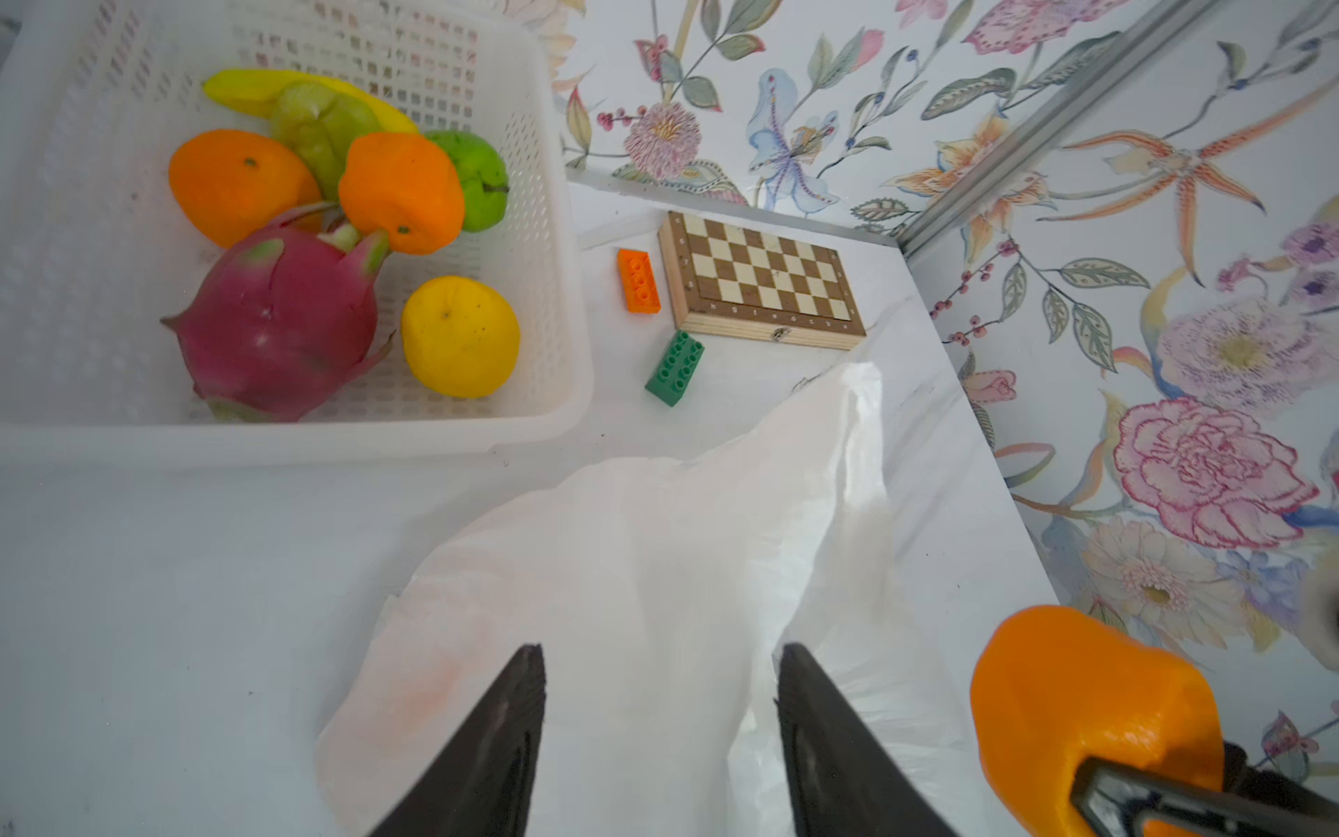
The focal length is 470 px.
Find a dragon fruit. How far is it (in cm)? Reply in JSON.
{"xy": [276, 326], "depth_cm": 24.4}
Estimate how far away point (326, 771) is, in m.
0.247
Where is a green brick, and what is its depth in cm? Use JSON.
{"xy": [667, 385], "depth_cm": 41.8}
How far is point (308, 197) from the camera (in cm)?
31.9
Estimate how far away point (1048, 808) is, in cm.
14.2
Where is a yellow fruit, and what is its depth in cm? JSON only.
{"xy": [457, 321], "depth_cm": 29.4}
